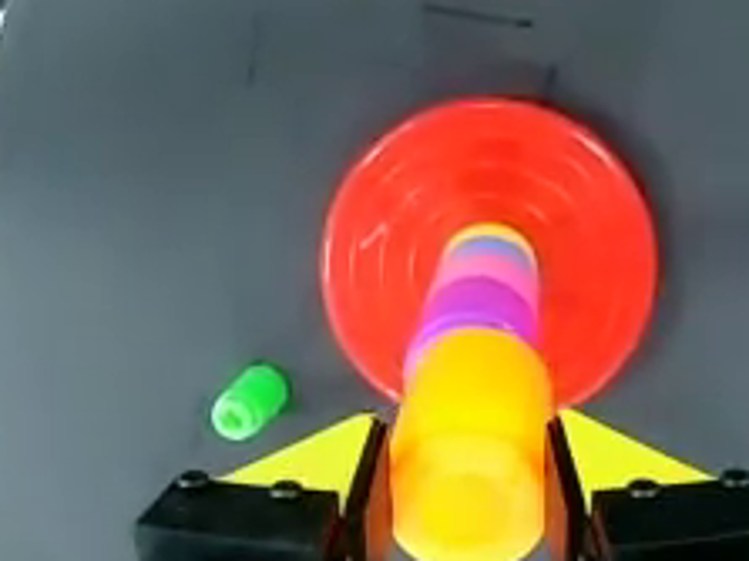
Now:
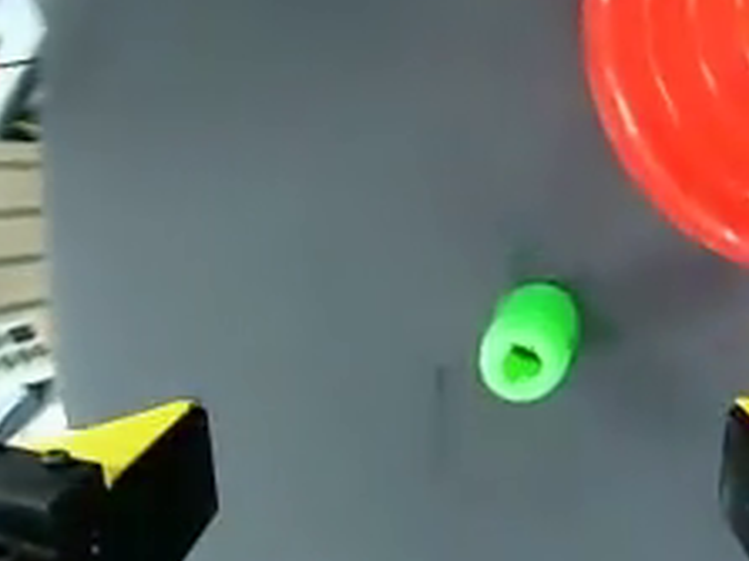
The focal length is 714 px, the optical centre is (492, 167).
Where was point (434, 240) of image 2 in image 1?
[213, 322]
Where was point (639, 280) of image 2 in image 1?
[328, 382]
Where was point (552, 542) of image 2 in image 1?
hidden
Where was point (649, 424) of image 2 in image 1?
hidden
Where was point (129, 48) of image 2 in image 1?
[48, 130]
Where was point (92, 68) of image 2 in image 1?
[21, 133]
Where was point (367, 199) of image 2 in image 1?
[179, 285]
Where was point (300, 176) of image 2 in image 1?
[142, 257]
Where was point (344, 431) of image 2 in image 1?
[140, 417]
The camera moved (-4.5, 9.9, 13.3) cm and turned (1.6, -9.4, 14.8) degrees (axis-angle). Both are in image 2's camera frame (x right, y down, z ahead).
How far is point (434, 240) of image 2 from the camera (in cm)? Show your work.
Match in image 1: (213, 322)
Lens distortion: too large to triangulate
Depth by eye ≈ 24.6 cm
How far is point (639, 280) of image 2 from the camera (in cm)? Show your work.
Match in image 1: (328, 382)
Lens distortion: too large to triangulate
Depth by eye ≈ 23.4 cm
